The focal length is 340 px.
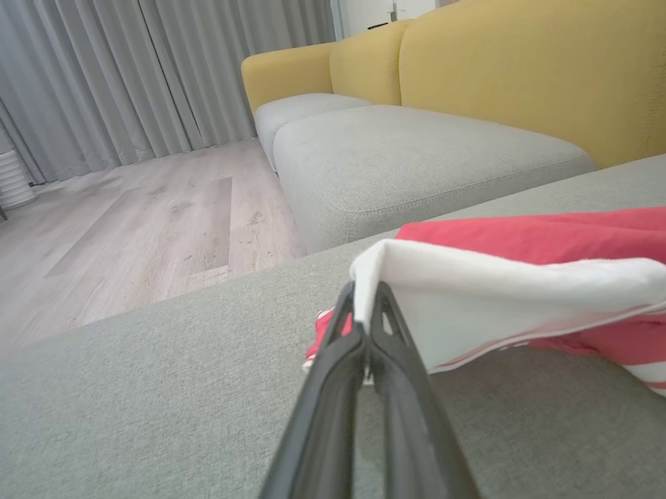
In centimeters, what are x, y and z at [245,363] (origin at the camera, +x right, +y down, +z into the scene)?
(-5.8, 7.7, 23.0)

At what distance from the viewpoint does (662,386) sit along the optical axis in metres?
0.135

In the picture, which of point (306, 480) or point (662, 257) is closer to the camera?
point (306, 480)

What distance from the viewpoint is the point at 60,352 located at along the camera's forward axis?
1.007ft

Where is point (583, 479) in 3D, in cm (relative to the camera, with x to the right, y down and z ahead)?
(10.6, 9.8, 12.6)

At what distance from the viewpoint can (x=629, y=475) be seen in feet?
0.402

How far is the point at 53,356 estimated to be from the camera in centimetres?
30.4

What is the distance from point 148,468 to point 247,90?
2.738 meters

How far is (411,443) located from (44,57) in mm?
3850

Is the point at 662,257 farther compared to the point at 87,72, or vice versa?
the point at 87,72

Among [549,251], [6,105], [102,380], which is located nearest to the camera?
[549,251]

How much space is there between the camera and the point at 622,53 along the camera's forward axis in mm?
561

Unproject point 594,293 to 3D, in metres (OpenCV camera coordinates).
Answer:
(0.090, 0.015, 0.107)

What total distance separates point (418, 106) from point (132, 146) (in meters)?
2.816

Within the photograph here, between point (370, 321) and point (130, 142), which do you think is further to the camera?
point (130, 142)

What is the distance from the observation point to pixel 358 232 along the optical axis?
1.785 feet

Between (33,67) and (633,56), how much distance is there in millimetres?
3796

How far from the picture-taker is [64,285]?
1.266m

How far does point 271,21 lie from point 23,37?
188.8 cm

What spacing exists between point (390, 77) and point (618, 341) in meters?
1.622

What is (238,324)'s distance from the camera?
0.905ft

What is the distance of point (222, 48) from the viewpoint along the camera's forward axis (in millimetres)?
3009

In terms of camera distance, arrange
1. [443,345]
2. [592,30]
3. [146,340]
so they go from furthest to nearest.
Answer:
[592,30]
[146,340]
[443,345]
